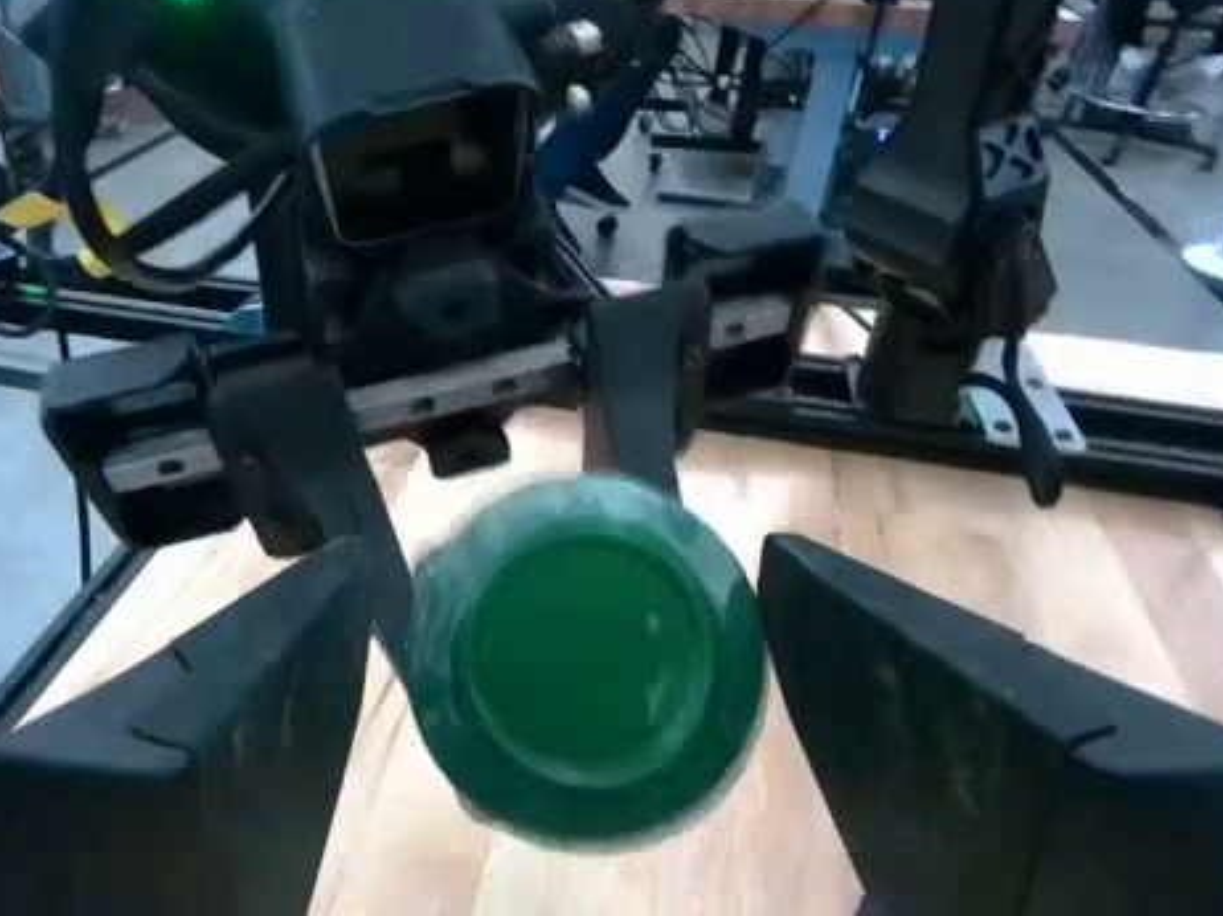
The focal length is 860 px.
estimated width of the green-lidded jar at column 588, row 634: 4.0 centimeters
